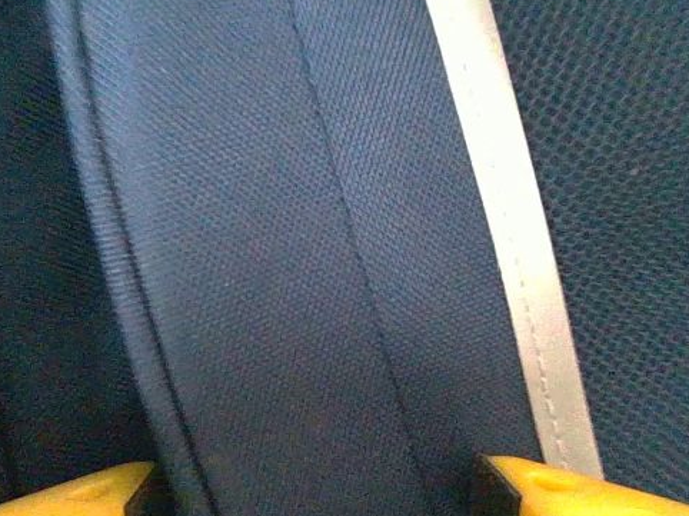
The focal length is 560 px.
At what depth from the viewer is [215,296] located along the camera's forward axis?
8.5 centimetres

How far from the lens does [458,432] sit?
0.315 feet

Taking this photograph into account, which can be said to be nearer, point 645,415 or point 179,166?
point 179,166

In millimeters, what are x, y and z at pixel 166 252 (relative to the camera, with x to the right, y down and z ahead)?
(-27, -1, 82)

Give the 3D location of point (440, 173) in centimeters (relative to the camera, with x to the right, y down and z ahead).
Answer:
(1.6, -1.4, 9.7)

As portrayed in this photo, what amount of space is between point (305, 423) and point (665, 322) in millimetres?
69

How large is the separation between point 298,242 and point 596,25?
65 mm

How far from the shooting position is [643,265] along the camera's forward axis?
0.343ft

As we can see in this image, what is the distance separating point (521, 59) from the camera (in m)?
0.10

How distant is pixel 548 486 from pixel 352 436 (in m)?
0.03

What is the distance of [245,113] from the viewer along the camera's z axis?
8.8 centimetres

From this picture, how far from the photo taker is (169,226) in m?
0.08

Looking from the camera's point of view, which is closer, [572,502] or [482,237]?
[572,502]

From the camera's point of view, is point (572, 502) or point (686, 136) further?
point (686, 136)

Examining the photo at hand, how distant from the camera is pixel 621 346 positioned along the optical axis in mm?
104

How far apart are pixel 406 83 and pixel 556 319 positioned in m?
0.05

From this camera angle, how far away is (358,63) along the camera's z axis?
0.09m

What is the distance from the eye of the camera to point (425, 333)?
94 millimetres

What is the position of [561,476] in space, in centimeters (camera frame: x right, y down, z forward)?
(3.1, 3.2, 8.1)

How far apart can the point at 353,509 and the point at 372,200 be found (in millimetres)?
51
